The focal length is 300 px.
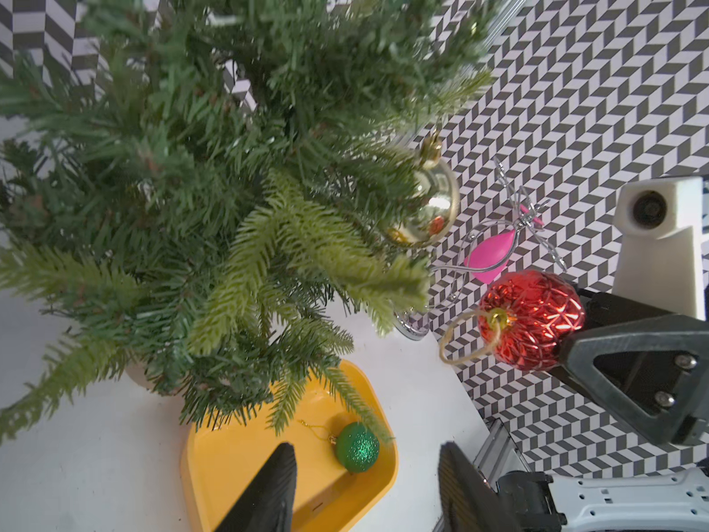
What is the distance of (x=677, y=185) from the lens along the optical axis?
0.573 feet

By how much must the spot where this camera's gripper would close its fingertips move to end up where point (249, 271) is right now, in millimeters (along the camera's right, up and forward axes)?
(-45, 51, 40)

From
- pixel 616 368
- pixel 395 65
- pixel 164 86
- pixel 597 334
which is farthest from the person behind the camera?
pixel 616 368

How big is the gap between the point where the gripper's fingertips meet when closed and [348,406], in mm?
157

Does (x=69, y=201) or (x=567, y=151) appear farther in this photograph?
(x=567, y=151)

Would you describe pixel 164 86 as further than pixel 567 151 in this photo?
No

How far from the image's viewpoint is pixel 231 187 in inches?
5.90

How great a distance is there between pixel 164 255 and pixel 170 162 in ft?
0.264

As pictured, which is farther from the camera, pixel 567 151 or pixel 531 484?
pixel 567 151

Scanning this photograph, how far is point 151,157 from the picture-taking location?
0.306 feet

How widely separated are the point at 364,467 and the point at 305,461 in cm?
8.0

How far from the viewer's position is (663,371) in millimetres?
161

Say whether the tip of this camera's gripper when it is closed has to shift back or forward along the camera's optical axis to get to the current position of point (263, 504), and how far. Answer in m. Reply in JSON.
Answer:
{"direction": "back", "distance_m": 0.030}

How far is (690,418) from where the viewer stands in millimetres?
163

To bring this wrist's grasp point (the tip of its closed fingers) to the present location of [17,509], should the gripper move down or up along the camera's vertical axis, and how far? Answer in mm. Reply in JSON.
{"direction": "down", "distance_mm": 114}

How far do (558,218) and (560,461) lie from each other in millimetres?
508

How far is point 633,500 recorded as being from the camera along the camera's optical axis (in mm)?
368

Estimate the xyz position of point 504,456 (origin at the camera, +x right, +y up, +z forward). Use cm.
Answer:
(33.6, -40.3, 66.6)

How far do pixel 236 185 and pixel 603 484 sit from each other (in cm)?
55.7

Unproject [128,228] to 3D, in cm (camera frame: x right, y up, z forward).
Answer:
(-11.0, 1.7, 14.2)

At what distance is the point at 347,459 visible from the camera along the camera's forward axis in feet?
1.267

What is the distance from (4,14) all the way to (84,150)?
1.313 feet

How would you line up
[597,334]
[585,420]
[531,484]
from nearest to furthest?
1. [597,334]
2. [531,484]
3. [585,420]

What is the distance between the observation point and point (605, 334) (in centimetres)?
15.4

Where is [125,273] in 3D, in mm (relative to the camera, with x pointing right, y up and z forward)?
(-119, -4, 150)

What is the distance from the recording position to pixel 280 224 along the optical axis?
146 mm

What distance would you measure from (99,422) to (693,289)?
17.98 inches
